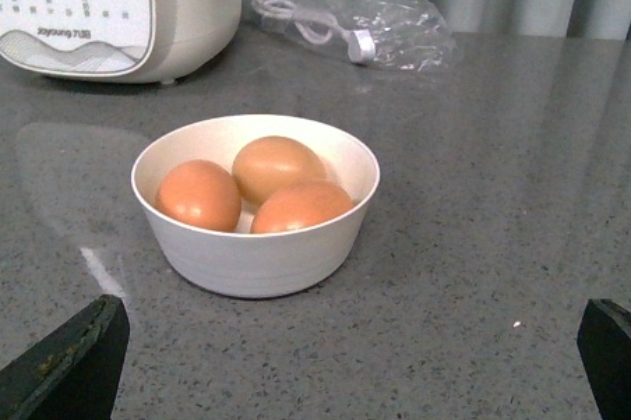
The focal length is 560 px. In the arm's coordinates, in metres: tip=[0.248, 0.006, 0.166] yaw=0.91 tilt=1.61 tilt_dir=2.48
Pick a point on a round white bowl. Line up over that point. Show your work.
Round white bowl: at (239, 264)
Spot straight below the gripper: below the image
Offset right in the image ≈ -0.034 m
Offset up in the image ≈ 0.113 m
Image right, in the arm's axes = (cos(yaw), sin(yaw)) = (cos(0.91), sin(0.91)) = (0.614, 0.790)
Image up, in the arm's axes = (-sin(yaw), cos(yaw)) = (-0.790, 0.614)
Move = offset right × image right + offset up × image up = -0.034 × (0.614, 0.790) + 0.113 × (-0.790, 0.614) = (-0.110, 0.043) m
Target = tip + move = (0.248, 0.006) + (-0.110, 0.043) = (0.138, 0.049) m
Length of the move = √((-0.110)² + 0.043²) = 0.118 m
Lined up before the move (within 0.02 m)? 0.118 ≥ 0.02, so no
